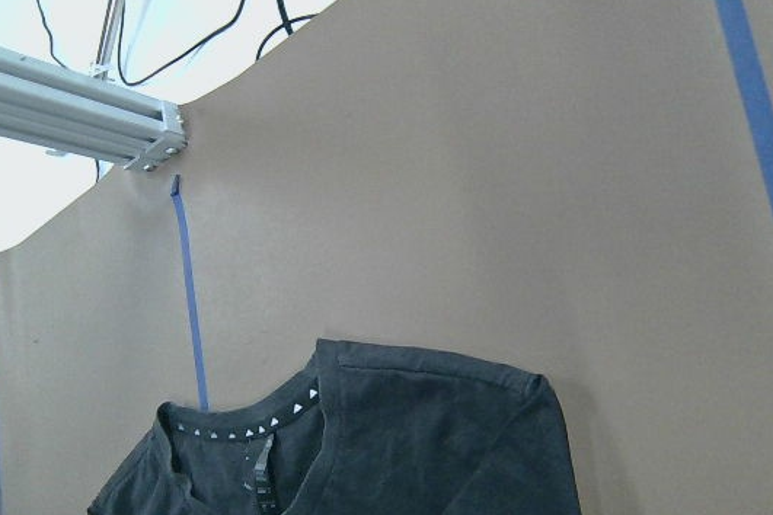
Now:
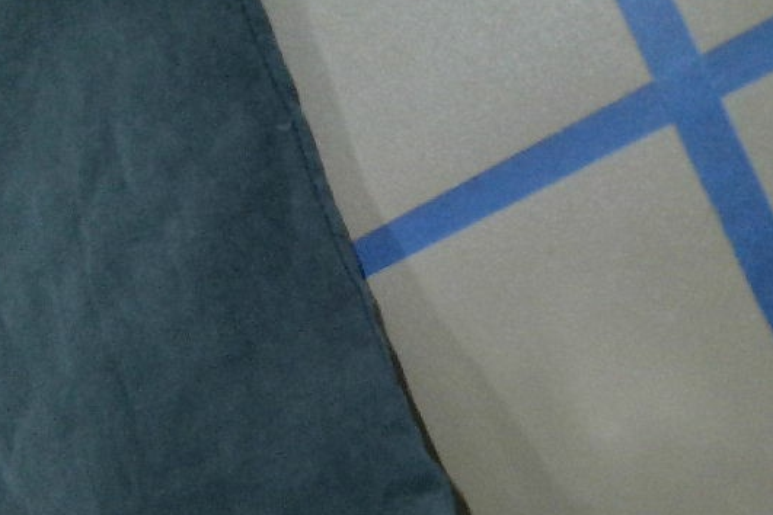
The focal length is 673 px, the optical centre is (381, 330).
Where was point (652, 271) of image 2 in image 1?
out of view
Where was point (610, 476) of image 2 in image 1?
out of view
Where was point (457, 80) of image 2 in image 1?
out of view
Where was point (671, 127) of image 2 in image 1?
out of view
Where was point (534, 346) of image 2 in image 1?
out of view
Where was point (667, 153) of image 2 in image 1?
out of view
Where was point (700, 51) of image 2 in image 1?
out of view
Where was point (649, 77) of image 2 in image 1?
out of view
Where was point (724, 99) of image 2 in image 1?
out of view
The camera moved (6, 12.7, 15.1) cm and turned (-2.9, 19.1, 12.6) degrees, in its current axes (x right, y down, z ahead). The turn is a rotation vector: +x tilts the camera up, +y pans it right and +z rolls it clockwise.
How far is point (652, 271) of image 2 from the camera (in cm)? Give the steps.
Match in image 1: out of view, so can't triangulate
Estimated depth ~ 14.9 cm
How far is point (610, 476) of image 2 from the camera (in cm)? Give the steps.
Match in image 1: out of view, so can't triangulate
Estimated depth ~ 15.7 cm
